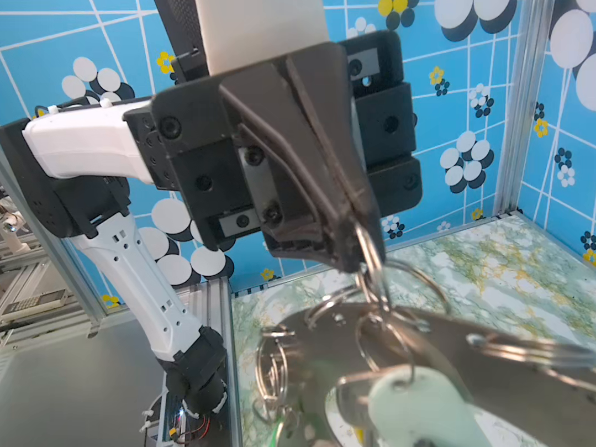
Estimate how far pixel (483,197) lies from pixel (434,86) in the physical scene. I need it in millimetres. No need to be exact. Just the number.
317
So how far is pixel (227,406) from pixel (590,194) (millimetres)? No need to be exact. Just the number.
780
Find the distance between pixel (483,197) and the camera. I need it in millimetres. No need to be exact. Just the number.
939
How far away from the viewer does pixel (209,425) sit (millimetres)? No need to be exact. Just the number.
579
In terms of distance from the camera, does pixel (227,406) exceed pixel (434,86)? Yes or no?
no
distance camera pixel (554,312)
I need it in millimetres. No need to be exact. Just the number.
638
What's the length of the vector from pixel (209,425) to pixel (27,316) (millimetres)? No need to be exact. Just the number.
600
